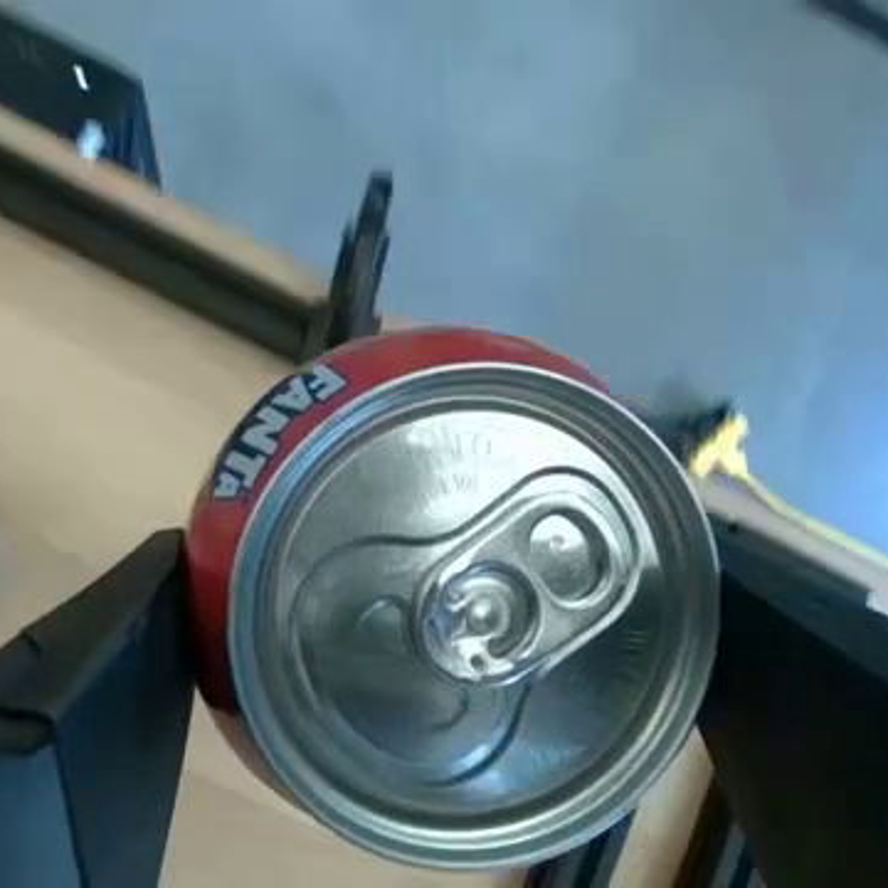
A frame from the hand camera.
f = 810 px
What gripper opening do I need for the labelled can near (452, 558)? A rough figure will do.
It measures about 60 millimeters.

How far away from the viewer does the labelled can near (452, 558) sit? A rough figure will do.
About 86 millimeters from the camera.

